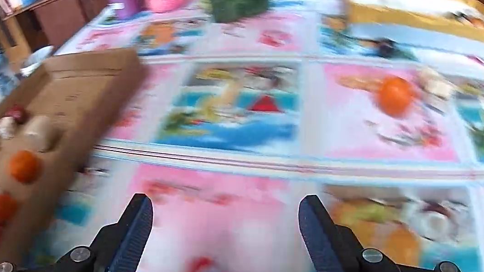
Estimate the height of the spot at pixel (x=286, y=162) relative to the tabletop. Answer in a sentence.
Its height is 0.0 cm.
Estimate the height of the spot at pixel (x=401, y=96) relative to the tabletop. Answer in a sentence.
It's 2.4 cm up.
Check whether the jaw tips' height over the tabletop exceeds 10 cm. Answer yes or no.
no
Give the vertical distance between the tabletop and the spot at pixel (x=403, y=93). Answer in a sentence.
It's 2.6 cm up.
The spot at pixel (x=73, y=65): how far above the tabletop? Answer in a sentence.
Its height is 2.1 cm.
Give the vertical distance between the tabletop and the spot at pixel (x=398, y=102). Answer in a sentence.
It's 1.9 cm up.
